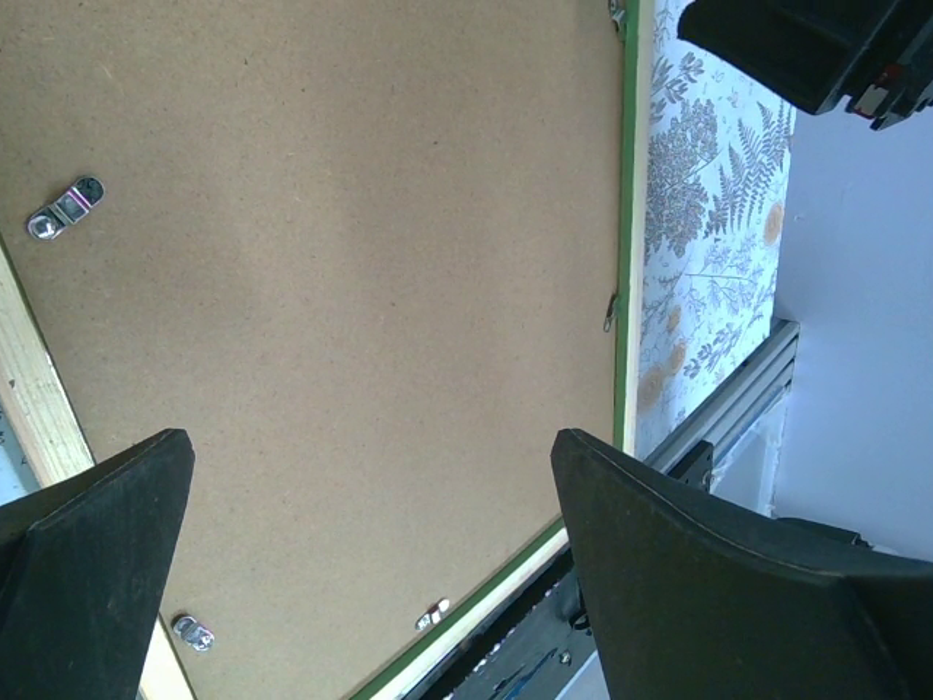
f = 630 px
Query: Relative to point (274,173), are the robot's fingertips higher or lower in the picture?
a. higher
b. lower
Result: b.
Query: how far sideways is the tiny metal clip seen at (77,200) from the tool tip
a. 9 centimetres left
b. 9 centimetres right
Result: a.
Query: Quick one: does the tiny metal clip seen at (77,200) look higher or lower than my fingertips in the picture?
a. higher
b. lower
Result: a.
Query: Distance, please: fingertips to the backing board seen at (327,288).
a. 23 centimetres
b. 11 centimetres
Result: b.
